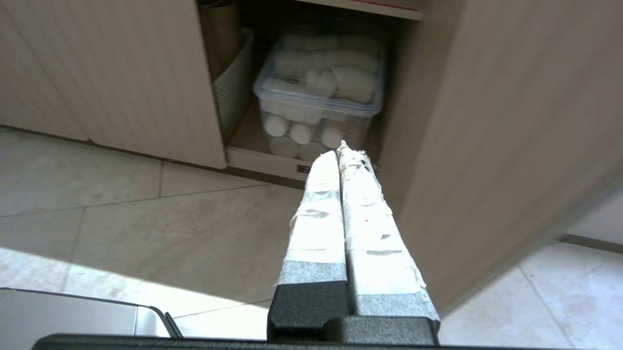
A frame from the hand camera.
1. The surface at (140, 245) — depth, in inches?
In this image, the depth of the surface at (140, 245) is roughly 31.4 inches.
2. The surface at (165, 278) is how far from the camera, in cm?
The depth of the surface at (165, 278) is 74.8 centimeters.
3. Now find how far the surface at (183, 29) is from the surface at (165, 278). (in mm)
Measured point to point, the surface at (165, 278) and the surface at (183, 29) are 560 millimeters apart.
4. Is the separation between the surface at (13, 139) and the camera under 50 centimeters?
no
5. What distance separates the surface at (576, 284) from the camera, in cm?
In this image, the depth of the surface at (576, 284) is roughly 83.3 centimeters.
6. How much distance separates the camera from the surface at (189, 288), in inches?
Along the camera's viewing axis, the surface at (189, 288) is 29.0 inches out.
